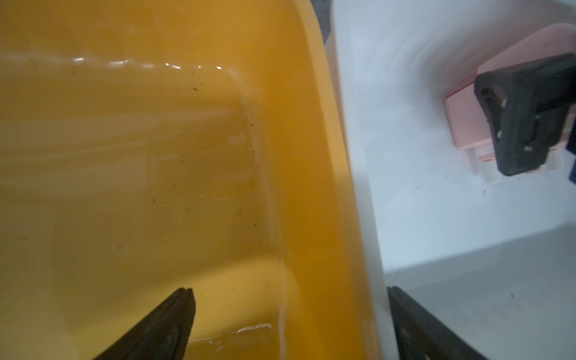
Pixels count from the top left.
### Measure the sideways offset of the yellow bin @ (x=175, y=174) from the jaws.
2.7 in left, approximately.

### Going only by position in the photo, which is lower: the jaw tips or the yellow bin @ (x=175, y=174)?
The jaw tips are lower in the photo.

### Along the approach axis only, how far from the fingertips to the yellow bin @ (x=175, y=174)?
The yellow bin @ (x=175, y=174): 2.0 in.

